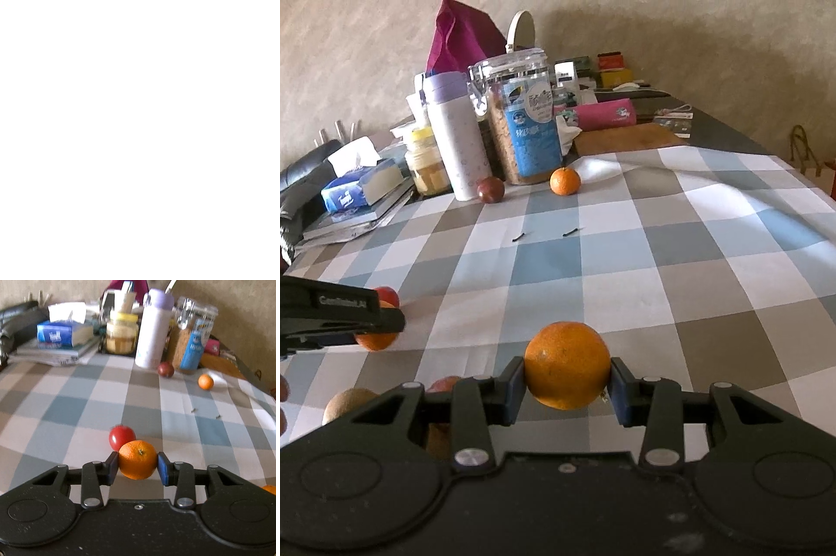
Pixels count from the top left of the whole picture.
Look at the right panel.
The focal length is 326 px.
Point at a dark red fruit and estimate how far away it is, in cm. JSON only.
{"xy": [490, 189], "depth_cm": 40.9}
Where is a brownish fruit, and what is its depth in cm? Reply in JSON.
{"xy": [347, 402], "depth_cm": 15.5}
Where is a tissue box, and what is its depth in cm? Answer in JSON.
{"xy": [357, 187], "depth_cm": 47.4}
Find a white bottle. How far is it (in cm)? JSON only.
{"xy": [457, 143], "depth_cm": 40.3}
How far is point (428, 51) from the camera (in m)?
1.17
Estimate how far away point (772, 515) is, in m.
0.04
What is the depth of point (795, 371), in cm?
17.0
